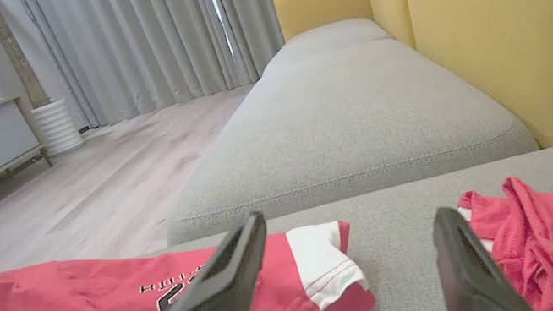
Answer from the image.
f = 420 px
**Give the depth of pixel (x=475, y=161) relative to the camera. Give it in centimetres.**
It's roughly 52.0cm from the lens.

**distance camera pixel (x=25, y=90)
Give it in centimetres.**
Approximately 323.8cm.

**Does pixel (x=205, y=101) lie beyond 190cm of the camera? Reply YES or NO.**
YES

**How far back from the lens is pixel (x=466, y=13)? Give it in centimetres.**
Maybe 79.6cm.

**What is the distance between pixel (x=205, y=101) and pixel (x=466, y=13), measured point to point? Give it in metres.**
Estimated: 2.848m.

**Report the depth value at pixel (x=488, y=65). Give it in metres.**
0.718m, roughly.

